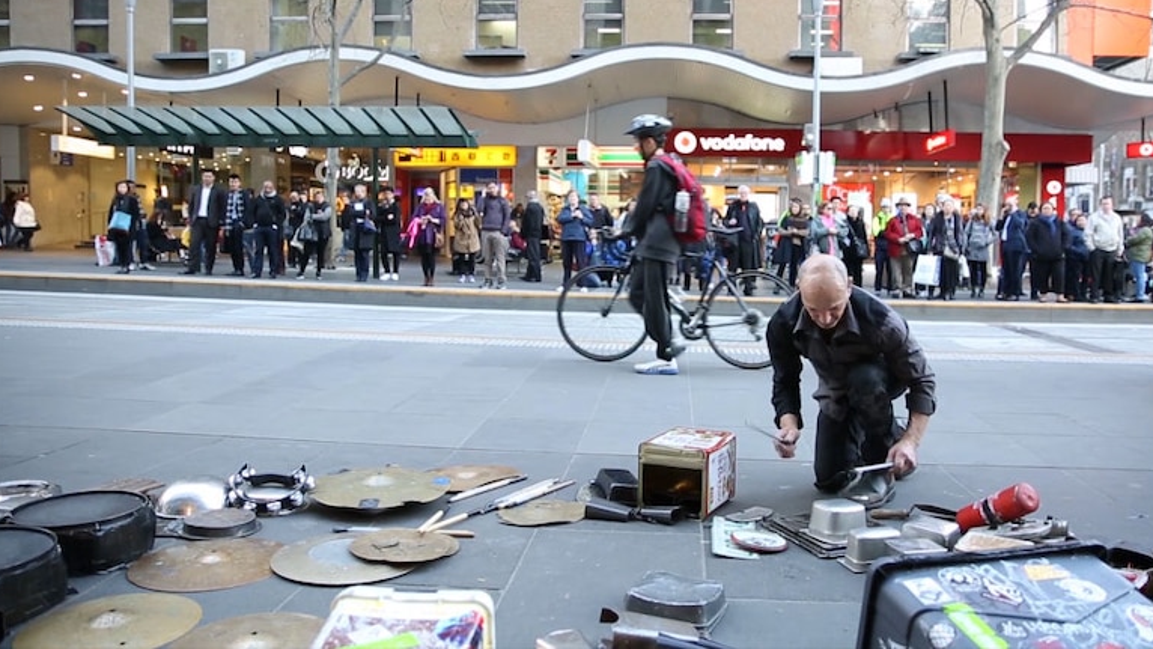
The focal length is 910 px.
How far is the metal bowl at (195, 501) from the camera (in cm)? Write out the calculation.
Opposite edges: (155, 502), (228, 494)
Physical span: about 31.2 cm
Span in pixels = sqrt((228 - 155)^2 + (502 - 494)^2) = 73 px
Distance from the camera = focal length * physical span / span in pixels = 910 * 31.2 / 73 = 388.9 cm
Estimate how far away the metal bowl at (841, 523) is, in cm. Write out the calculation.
Opposite edges: (808, 521), (867, 521)
Physical span: about 22.8 cm
Span in pixels = 867 - 808 = 59 px
Distance from the camera = focal length * physical span / span in pixels = 910 * 22.8 / 59 = 351.7 cm
